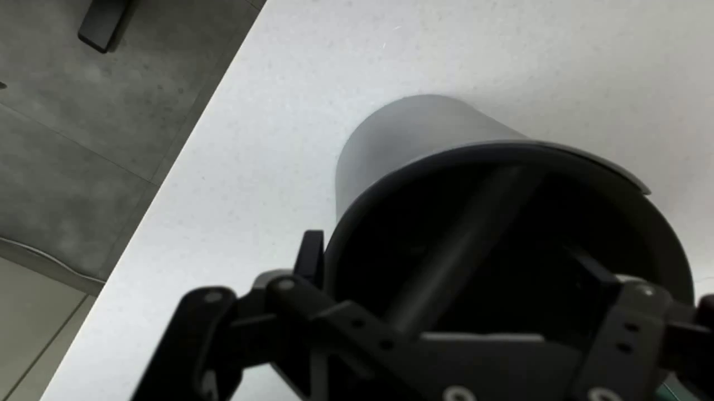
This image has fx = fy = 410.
| the dark bar at (x=468, y=240) depth (from camera) | 20.2 cm |
| distance from the grey floor at (x=111, y=140) to the spot at (x=355, y=103) | 116.1 cm |
| sensor-to-grey floor at (x=111, y=140) distance | 121.9 cm |
| distance from camera to the spot at (x=355, y=103) | 32.7 cm |
